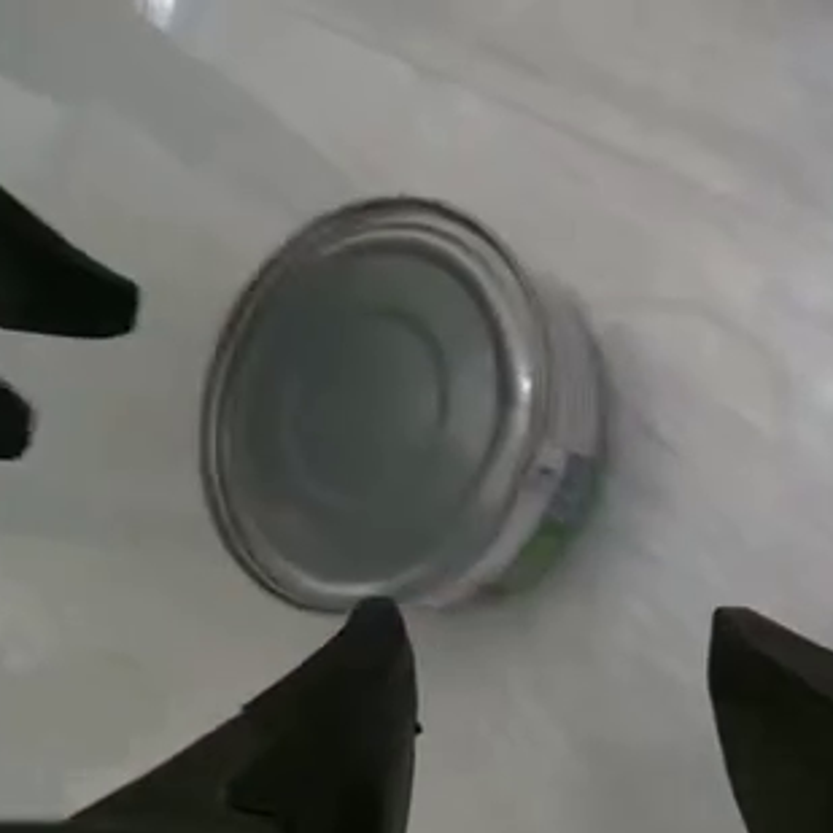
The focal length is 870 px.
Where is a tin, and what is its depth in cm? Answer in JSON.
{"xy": [397, 400], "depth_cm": 16.3}
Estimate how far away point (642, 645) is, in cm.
16.6
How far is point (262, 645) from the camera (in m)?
0.211
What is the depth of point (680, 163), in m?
0.179
